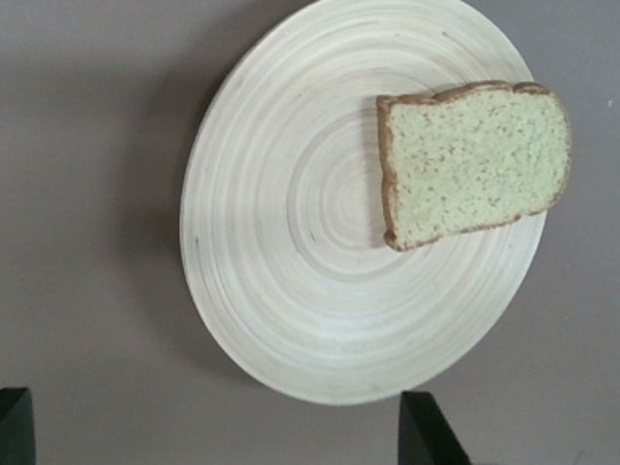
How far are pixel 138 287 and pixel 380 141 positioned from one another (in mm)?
203

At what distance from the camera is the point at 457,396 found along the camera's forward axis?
60.2cm

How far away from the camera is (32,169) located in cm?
37.3

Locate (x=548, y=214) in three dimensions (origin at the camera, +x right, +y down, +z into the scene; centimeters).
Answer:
(21.7, -1.8, 58.8)

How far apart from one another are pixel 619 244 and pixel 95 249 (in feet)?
1.65

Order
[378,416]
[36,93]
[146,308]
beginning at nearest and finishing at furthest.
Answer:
[36,93], [146,308], [378,416]

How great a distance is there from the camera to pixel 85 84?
0.37 meters

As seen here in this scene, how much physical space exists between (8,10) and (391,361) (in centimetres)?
37.1

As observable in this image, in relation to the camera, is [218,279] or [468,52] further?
[468,52]

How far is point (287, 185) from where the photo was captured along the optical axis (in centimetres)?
44.2

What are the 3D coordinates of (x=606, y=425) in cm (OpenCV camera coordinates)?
(31.9, 20.8, 71.3)

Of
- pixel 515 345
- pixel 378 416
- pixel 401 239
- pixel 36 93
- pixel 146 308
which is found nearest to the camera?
pixel 36 93

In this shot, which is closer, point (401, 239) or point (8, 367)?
point (8, 367)

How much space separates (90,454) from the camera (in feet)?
1.47

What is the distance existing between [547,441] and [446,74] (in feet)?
1.38

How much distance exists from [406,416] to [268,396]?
0.37 meters

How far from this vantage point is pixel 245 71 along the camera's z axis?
1.229 feet

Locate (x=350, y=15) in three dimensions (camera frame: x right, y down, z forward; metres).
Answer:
(0.026, -0.142, 0.402)

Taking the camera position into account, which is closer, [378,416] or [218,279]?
[218,279]

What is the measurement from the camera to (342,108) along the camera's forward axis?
1.453 feet

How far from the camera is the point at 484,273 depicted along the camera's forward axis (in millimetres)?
524

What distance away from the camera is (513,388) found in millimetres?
631

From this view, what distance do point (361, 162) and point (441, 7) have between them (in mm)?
122
